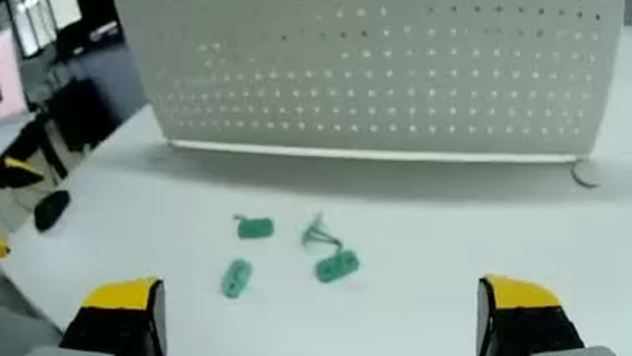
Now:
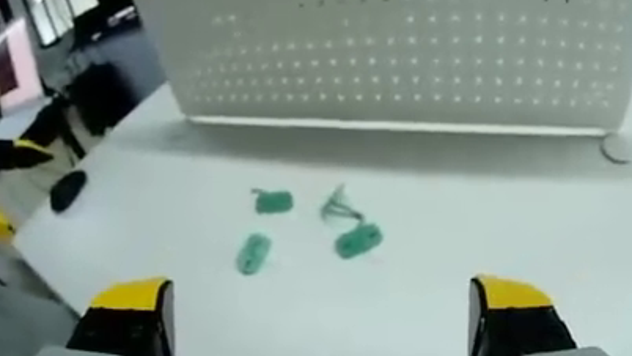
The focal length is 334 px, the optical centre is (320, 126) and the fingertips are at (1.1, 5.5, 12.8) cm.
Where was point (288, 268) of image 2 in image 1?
[270, 293]
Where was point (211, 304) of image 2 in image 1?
[197, 325]
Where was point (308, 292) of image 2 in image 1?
[291, 315]
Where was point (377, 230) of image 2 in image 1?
[354, 256]
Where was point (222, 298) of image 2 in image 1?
[207, 320]
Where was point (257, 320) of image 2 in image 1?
[241, 342]
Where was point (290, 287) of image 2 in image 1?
[272, 311]
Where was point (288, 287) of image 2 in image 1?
[271, 311]
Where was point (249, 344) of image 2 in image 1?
out of view
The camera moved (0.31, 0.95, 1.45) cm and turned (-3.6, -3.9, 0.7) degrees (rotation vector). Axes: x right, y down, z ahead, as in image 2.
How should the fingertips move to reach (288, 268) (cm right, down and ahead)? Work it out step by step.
Same point in image 1: (270, 293)
Lens distortion: too large to triangulate
Estimated depth ≈ 30.2 cm
Right of the camera ≈ -3.1 cm
Down from the camera ≈ 13.7 cm
Offset = (right, down, depth) - fingertips = (-3.1, 13.7, 30.2) - (1.1, 5.5, 12.8) = (-4.2, 8.2, 17.4) cm
Would the fingertips close on that exact spot? no
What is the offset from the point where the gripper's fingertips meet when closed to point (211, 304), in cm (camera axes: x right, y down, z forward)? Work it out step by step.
Same point in image 1: (197, 325)
Lens distortion: too large to triangulate
Estimated depth ≈ 27.8 cm
Right of the camera ≈ -10.6 cm
Down from the camera ≈ 17.2 cm
Offset = (right, down, depth) - fingertips = (-10.6, 17.2, 27.8) - (1.1, 5.5, 12.8) = (-11.7, 11.7, 15.0) cm
Would the fingertips close on that exact spot? no
